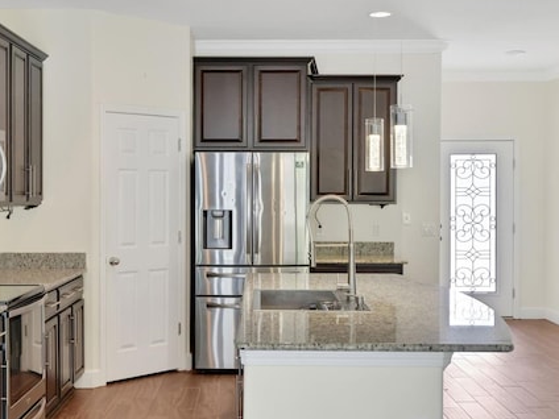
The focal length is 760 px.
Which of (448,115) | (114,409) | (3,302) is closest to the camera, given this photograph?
(3,302)

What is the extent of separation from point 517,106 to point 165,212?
4680mm

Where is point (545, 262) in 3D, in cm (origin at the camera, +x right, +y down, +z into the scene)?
(299, 60, 878)

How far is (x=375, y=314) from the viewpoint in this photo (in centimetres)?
333

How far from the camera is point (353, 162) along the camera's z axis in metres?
6.64

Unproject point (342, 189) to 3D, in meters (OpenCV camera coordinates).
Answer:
(0.54, -0.18, 6.64)

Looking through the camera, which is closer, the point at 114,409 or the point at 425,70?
the point at 114,409

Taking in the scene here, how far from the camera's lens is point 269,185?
5.99 metres

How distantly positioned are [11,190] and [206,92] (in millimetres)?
2117

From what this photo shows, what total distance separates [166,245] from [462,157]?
13.6 feet

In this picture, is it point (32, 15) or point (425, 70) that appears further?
point (425, 70)

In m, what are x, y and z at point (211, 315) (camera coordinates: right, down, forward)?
(-0.54, 0.84, 6.03)

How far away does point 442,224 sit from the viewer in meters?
8.63

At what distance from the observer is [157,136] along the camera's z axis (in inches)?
232

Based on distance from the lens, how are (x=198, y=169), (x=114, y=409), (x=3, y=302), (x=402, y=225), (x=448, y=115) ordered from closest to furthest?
(x=3, y=302), (x=114, y=409), (x=198, y=169), (x=402, y=225), (x=448, y=115)

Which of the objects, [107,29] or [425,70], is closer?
[107,29]

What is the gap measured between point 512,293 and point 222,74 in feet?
14.7

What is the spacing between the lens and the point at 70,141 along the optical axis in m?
5.50

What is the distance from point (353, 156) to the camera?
21.8 ft

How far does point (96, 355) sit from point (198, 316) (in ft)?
2.87

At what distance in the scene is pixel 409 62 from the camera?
697 centimetres

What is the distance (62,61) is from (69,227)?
1223 millimetres

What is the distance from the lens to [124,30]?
5.68 m
